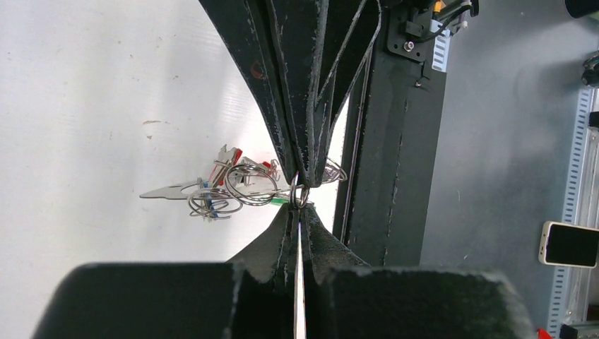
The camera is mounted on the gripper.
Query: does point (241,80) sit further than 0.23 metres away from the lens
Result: Yes
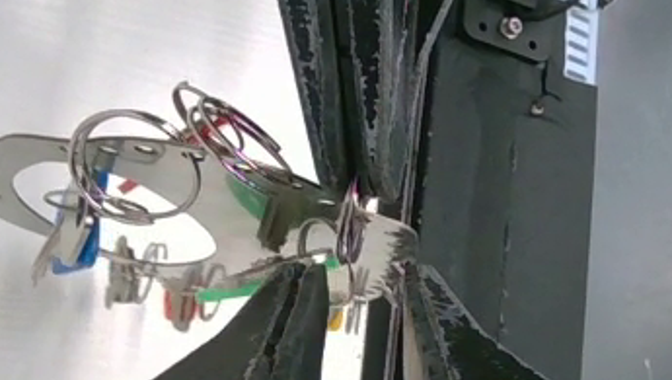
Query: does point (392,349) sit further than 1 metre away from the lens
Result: No
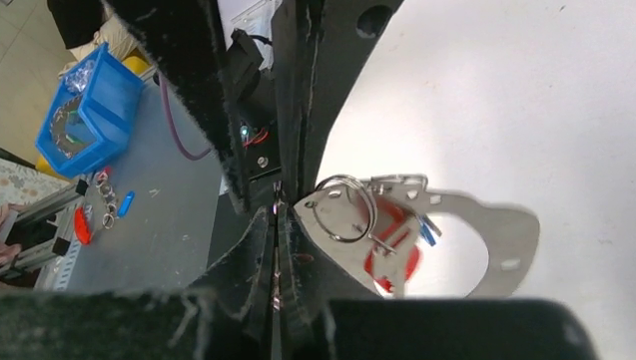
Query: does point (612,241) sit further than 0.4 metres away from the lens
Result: No
